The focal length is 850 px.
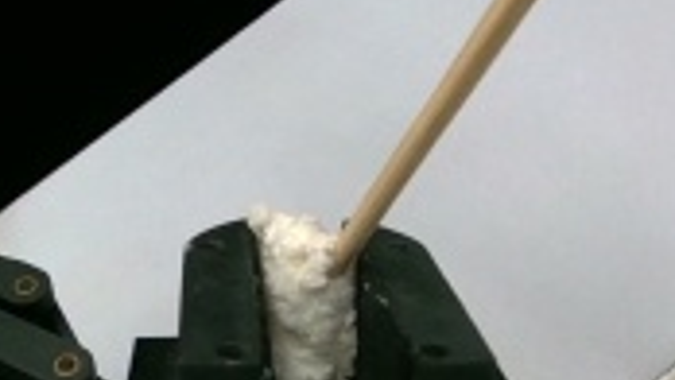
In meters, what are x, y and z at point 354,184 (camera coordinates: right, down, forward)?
(0.005, -0.002, 0.313)

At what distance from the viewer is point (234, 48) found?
0.47 metres

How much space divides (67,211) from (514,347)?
266 millimetres

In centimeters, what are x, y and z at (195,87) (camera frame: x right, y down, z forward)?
(-7.7, -5.5, 45.2)

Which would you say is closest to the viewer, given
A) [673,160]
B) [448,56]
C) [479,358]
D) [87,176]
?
[479,358]

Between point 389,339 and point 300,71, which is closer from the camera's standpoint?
point 389,339

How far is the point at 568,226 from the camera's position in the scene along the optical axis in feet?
0.82

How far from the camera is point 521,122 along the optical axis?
0.30m

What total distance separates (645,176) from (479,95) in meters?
0.08

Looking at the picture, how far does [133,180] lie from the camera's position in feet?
1.33

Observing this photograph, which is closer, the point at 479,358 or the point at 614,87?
the point at 479,358

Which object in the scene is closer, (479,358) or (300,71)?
(479,358)

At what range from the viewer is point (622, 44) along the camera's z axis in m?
0.30

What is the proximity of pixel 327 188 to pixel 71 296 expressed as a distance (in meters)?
0.12

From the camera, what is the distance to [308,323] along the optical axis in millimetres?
95

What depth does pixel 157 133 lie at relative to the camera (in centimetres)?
43.2

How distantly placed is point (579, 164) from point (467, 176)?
0.120ft

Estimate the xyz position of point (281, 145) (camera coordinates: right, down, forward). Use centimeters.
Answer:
(-2.5, -1.9, 36.1)

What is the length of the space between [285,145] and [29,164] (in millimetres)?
772

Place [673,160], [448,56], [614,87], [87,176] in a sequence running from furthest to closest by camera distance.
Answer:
[87,176]
[448,56]
[614,87]
[673,160]

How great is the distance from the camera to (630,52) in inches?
11.64

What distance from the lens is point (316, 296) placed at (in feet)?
0.31
